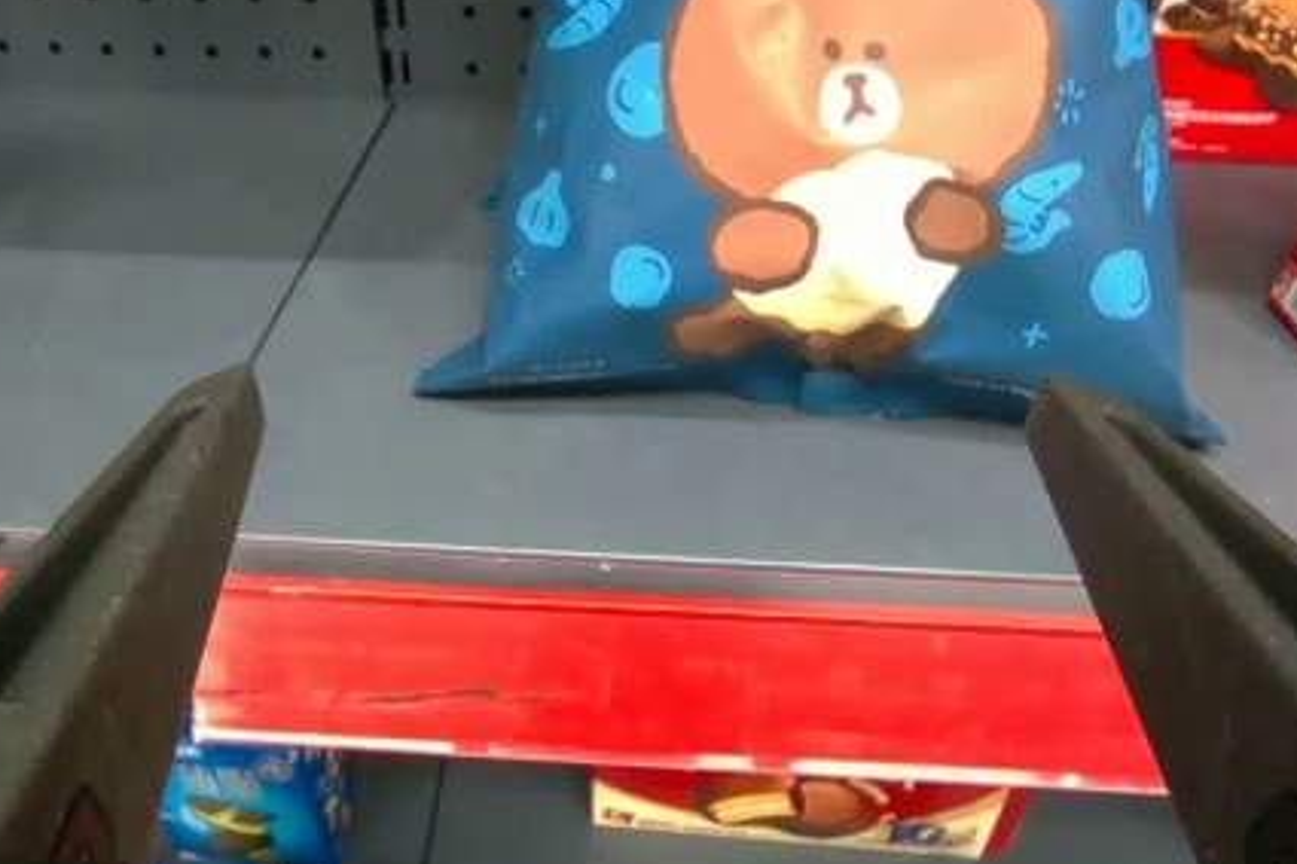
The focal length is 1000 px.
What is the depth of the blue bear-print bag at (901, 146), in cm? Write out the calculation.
Physical span ≈ 16.3 cm
Edge pixels: (518, 122), (1167, 164)
Apparent span = sqrt((1167 - 518)^2 + (164 - 122)^2) = 650 px
Distance = focal length * physical span / apparent span = 1000 * 16.3 / 650 = 25.1 cm
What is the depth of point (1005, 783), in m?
0.234
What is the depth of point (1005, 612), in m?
0.227
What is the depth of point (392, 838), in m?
0.644
